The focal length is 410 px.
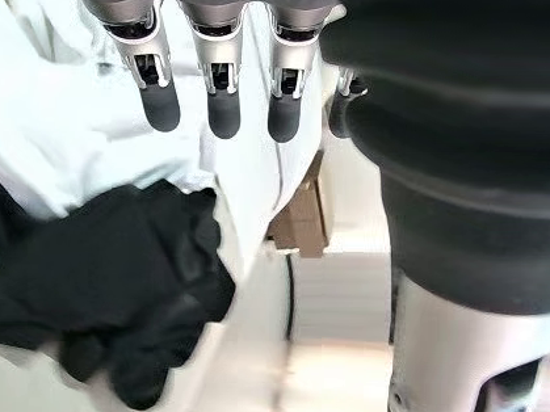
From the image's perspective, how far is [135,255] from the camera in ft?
1.137

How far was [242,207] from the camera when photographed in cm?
76.1

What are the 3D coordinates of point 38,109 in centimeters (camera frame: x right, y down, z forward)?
(-17.9, -7.4, 30.1)

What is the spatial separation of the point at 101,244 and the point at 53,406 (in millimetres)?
163

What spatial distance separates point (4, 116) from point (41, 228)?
85 mm

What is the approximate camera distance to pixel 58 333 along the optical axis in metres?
0.326

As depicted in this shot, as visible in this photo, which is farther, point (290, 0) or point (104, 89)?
point (104, 89)

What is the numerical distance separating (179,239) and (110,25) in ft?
0.958

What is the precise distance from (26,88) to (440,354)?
0.343 m

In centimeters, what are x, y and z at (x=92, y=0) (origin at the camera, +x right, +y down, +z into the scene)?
(-4.3, -4.8, 9.5)

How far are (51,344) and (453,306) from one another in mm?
373

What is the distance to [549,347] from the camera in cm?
6.3

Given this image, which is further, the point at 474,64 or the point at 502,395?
the point at 502,395

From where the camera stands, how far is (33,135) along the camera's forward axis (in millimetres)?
292

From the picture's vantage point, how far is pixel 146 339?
1.277ft

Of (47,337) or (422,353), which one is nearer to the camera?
(422,353)

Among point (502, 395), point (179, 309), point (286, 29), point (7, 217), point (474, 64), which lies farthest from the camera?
point (179, 309)

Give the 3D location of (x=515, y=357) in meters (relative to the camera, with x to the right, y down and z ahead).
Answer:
(0.035, 0.022, 0.062)

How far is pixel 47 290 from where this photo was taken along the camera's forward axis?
30.0cm

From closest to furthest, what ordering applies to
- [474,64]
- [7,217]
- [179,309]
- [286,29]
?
[474,64], [286,29], [7,217], [179,309]

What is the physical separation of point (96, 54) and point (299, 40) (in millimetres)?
304

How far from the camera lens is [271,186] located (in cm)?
97.0

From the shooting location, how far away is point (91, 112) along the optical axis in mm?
333
